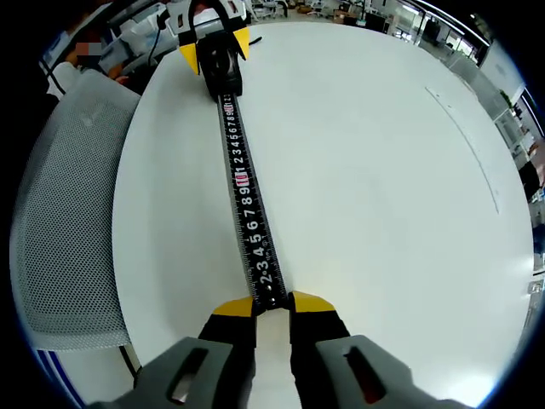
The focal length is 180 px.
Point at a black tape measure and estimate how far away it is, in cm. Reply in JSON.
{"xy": [260, 260], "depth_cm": 12.2}
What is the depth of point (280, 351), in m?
0.11
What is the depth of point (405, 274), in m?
0.12
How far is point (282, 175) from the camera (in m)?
0.16
